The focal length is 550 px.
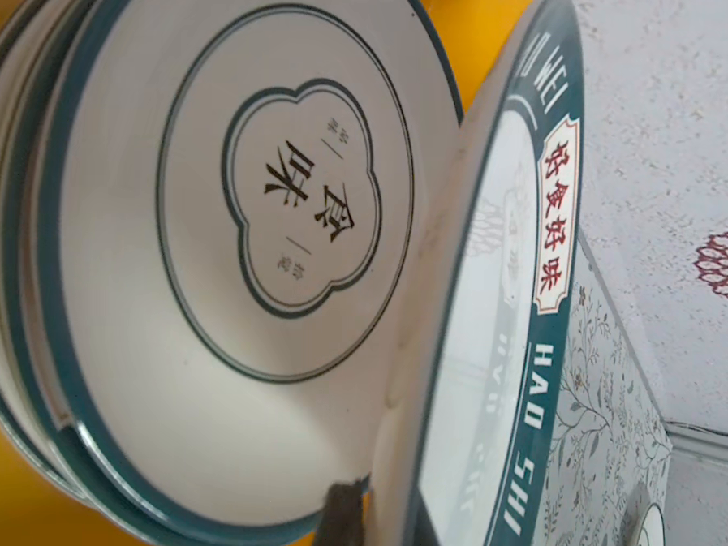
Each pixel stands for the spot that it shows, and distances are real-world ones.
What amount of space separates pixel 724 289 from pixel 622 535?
0.302m

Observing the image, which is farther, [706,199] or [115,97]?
[706,199]

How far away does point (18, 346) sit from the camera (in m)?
0.117

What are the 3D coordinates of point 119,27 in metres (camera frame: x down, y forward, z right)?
(-0.052, 0.117, -0.055)

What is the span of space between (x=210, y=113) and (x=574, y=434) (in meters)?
0.490

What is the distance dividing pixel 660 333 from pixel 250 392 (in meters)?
0.688

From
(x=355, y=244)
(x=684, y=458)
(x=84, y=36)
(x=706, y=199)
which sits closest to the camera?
(x=84, y=36)

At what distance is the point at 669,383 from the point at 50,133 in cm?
89.8

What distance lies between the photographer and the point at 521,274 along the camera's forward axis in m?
0.194

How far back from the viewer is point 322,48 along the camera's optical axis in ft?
0.581

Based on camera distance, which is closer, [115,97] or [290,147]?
[115,97]

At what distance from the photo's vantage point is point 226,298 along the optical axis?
0.161 meters

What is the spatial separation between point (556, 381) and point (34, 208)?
0.193 meters

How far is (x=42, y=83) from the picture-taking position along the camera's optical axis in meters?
0.113

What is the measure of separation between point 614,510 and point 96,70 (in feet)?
2.284

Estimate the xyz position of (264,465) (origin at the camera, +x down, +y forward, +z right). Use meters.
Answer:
(0.053, 0.174, -0.030)

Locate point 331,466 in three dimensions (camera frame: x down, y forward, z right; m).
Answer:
(0.061, 0.197, -0.011)

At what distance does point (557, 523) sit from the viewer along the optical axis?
50.8 centimetres

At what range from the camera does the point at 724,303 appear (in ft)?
1.979

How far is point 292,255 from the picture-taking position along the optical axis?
0.598 ft

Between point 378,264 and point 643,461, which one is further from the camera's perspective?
point 643,461

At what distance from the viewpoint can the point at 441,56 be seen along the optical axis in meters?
0.218

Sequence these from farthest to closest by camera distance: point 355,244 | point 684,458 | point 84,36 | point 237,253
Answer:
point 684,458
point 355,244
point 237,253
point 84,36
